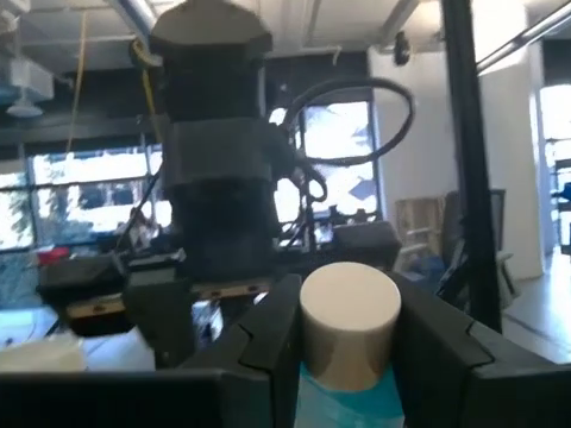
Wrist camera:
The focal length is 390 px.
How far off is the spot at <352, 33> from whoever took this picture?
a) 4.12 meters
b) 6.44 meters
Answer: a
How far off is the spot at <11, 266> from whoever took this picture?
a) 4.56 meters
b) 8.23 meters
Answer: a
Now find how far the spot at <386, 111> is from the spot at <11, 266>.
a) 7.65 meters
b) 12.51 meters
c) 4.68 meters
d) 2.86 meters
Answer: c
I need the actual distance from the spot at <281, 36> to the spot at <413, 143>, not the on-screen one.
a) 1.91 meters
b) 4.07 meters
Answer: a
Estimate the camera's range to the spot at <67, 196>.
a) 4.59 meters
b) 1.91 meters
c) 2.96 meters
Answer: a
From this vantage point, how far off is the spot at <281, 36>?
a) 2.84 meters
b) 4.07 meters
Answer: b
